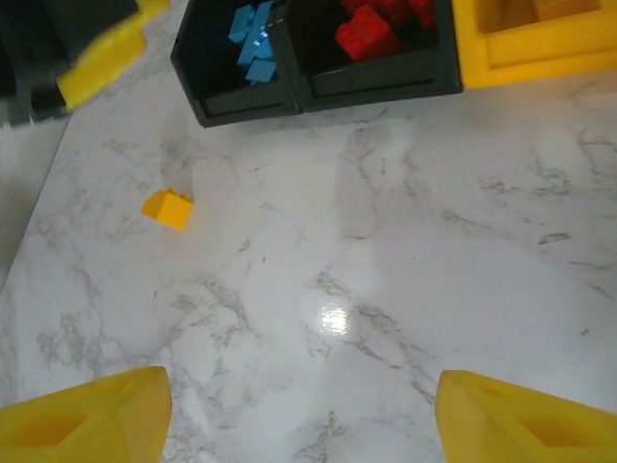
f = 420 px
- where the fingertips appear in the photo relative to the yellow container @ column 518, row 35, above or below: Below
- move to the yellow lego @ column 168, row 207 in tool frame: Left by 5 inches; down by 3 inches; forward by 11 inches
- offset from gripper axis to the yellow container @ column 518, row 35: Right by 4 inches; up by 3 inches
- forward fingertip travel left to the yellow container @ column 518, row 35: 7 inches
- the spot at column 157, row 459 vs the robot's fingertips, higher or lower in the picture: Lower
